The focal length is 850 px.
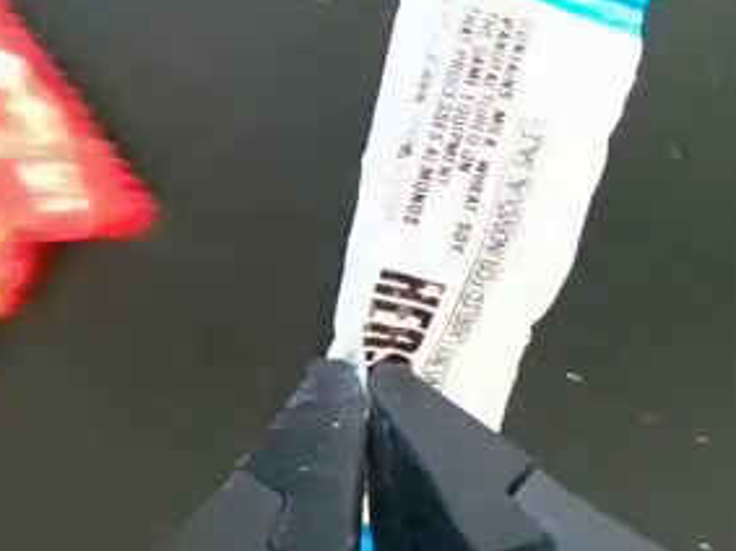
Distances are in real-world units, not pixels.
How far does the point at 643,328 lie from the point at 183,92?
9.7cm

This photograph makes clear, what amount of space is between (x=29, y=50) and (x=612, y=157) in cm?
10.8

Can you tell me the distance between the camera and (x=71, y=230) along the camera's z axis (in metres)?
0.151

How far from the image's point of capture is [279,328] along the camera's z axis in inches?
6.47

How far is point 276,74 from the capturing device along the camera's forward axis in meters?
0.154

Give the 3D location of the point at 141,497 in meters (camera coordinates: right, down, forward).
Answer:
(-0.047, 0.046, 0.171)

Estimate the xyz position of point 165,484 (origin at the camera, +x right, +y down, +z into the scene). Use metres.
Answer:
(-0.042, 0.043, 0.171)

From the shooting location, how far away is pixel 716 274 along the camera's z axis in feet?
0.533

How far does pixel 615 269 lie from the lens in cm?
16.2

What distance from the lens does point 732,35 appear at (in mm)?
154

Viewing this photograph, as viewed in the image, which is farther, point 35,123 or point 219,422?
point 219,422

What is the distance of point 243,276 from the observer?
16.2 cm

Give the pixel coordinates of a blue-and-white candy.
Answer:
(498, 152)

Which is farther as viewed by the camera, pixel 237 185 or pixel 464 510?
pixel 237 185

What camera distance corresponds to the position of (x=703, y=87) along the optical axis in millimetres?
156

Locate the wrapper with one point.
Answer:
[360,341]

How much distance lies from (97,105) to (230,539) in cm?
11.4

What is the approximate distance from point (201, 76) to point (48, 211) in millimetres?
38
